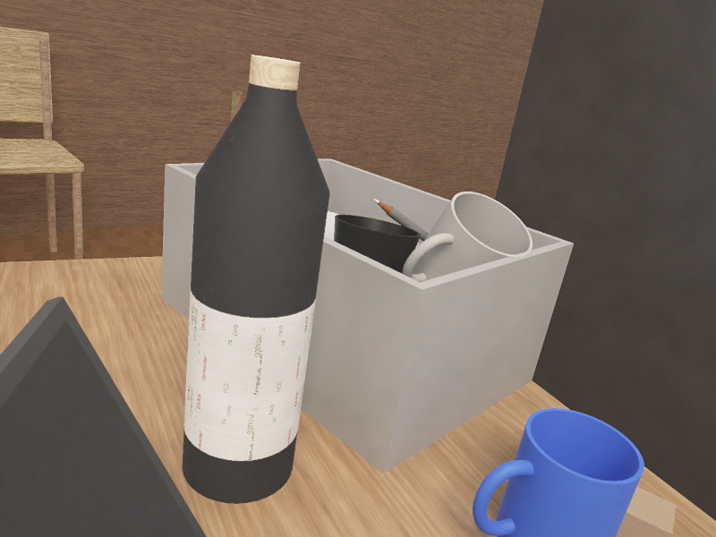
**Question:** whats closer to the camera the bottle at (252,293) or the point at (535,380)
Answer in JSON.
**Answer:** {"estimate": "bottle at (252,293)"}

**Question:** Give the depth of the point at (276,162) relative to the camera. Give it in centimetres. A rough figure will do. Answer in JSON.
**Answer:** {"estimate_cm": 34}

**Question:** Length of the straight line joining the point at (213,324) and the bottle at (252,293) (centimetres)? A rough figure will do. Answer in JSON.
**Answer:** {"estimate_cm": 4}

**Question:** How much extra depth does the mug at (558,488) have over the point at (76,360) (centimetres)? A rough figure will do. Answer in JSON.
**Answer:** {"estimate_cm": 12}

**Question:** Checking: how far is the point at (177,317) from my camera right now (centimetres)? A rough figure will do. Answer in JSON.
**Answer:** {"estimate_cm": 66}

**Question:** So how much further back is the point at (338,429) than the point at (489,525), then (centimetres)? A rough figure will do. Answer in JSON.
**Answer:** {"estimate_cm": 11}

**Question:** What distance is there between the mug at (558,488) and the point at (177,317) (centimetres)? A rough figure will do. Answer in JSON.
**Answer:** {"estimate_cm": 46}

